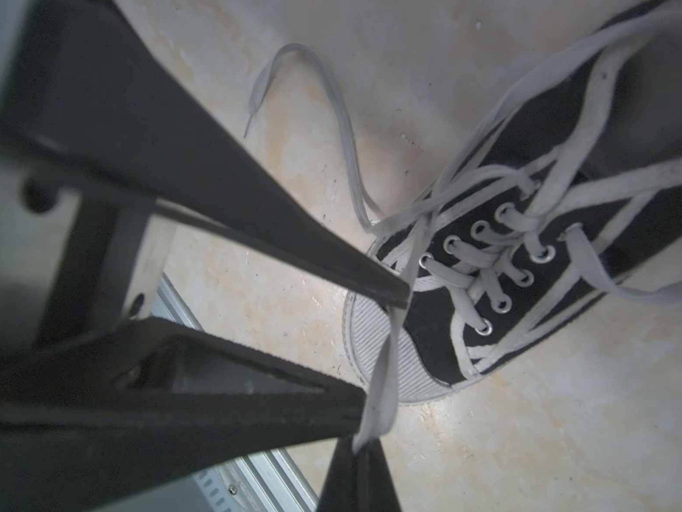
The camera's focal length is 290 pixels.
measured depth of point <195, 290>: 11.2 inches
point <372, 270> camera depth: 2.6 inches
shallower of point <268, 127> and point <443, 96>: point <443, 96>
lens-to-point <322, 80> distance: 8.1 inches
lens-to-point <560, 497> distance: 6.6 inches
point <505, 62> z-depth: 6.3 inches
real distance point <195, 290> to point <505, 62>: 11.4 inches
